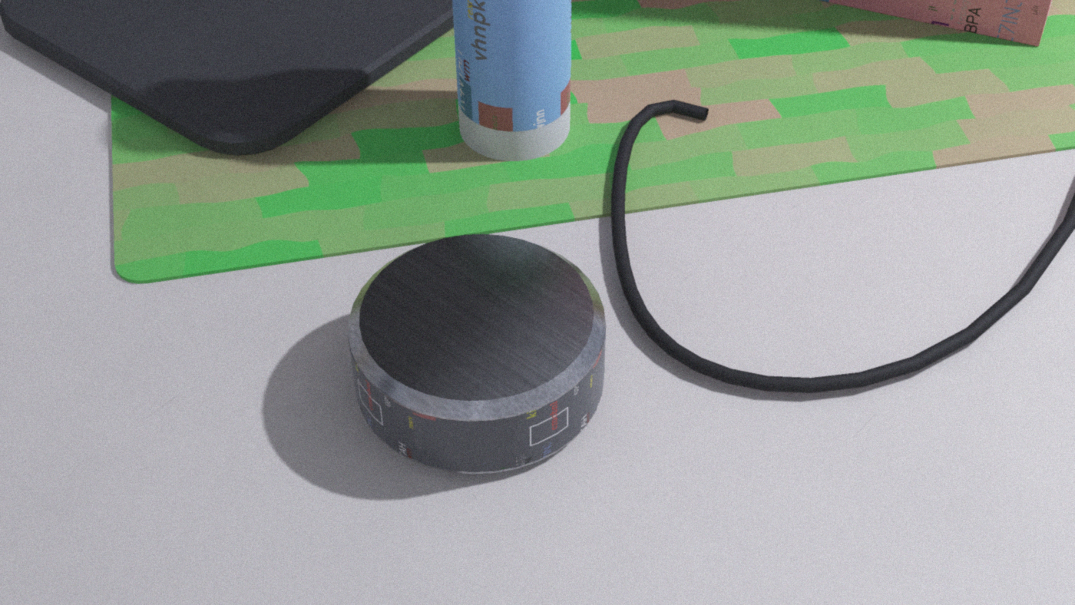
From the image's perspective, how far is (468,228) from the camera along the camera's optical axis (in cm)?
58.7

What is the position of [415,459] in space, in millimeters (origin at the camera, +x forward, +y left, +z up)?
(502, 40, -51)

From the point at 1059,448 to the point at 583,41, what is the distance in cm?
27.4

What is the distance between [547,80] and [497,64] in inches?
0.88

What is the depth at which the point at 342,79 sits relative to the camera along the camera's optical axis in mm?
637

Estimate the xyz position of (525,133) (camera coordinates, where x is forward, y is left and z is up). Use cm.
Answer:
(60.5, 0.5, 6.6)

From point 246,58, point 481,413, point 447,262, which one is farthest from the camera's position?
point 246,58

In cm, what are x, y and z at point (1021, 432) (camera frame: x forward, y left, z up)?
(51.6, -16.1, -4.3)

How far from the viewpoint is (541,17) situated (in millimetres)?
570

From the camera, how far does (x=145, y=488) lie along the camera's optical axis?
1.645 feet

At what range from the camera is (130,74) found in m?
0.64

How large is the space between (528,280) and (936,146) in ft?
0.65

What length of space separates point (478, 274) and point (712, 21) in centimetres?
22.0

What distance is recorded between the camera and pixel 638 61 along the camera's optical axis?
2.169ft

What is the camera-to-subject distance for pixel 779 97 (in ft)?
2.11

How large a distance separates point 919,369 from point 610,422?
10.9cm

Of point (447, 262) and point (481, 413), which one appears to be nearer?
point (481, 413)

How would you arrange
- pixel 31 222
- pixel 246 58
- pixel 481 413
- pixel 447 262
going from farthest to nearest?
pixel 246 58, pixel 31 222, pixel 447 262, pixel 481 413

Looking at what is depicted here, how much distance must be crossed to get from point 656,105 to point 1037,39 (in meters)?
0.17

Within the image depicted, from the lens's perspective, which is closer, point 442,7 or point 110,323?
point 110,323

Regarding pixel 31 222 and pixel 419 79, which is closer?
pixel 31 222

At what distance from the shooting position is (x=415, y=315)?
1.663ft

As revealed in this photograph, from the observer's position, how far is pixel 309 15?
0.67m
